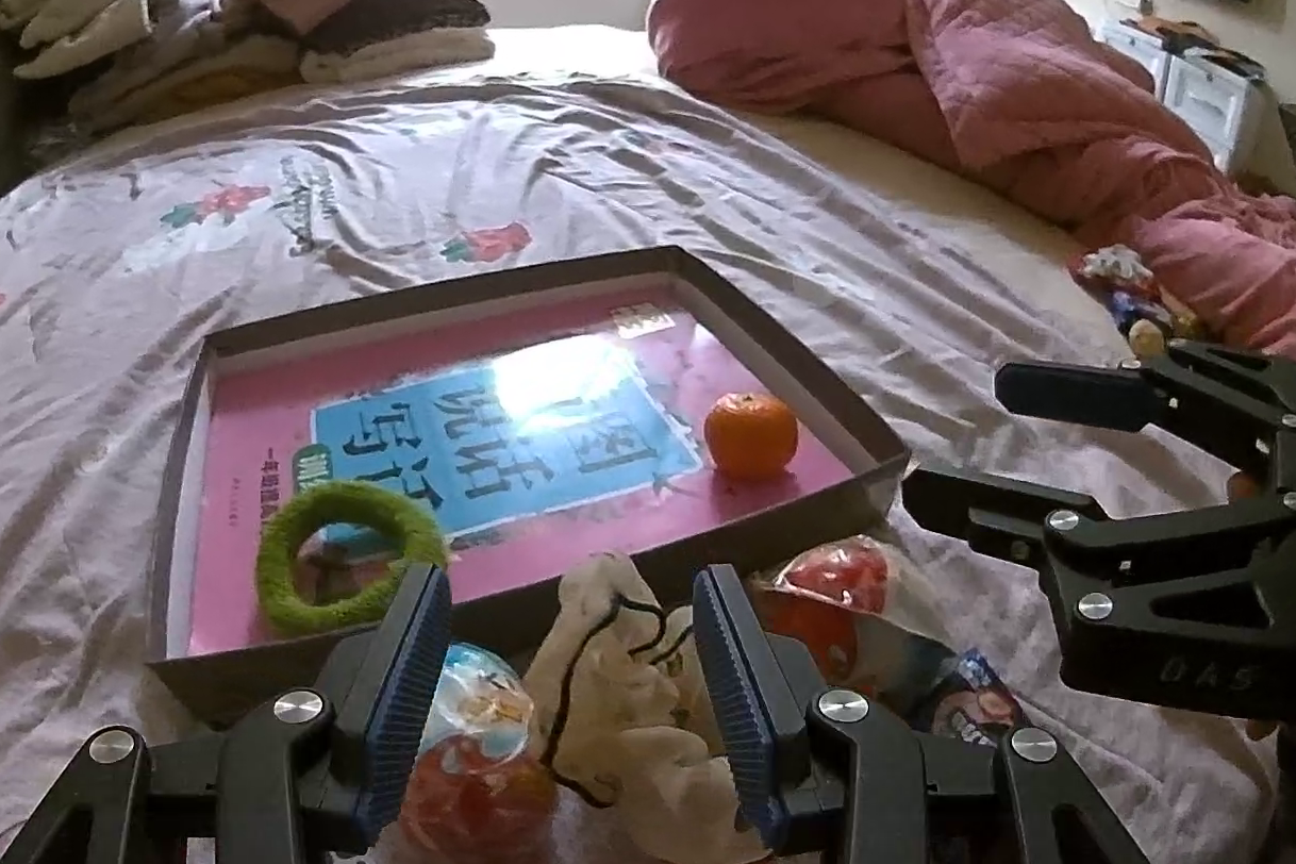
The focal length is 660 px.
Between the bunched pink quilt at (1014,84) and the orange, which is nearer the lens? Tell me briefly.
Closer: the orange
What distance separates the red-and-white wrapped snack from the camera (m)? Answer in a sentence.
That's 0.180 meters.
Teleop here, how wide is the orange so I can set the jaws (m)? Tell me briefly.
Around 0.042 meters, I'd say.
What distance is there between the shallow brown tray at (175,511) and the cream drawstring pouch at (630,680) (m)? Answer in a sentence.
The distance is about 0.212 meters.
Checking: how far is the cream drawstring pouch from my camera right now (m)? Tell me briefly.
Roughly 0.133 meters.
